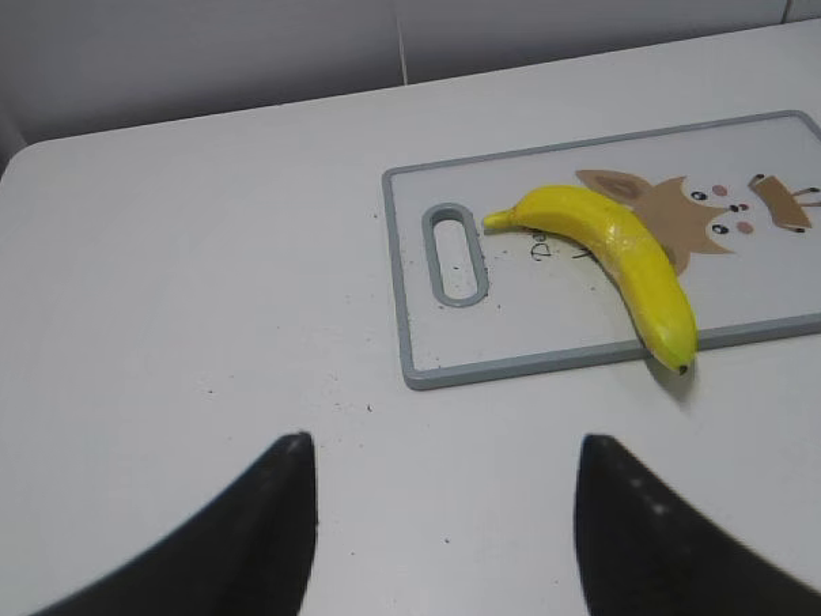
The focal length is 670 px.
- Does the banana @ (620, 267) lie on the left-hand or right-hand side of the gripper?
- I'm going with right.
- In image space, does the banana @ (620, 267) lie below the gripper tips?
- No.
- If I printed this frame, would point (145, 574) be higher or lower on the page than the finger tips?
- In the frame, point (145, 574) appears lower than the finger tips.
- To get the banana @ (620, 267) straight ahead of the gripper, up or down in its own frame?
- Move down.
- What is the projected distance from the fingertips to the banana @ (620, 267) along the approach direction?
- The banana @ (620, 267): 12.7 inches.
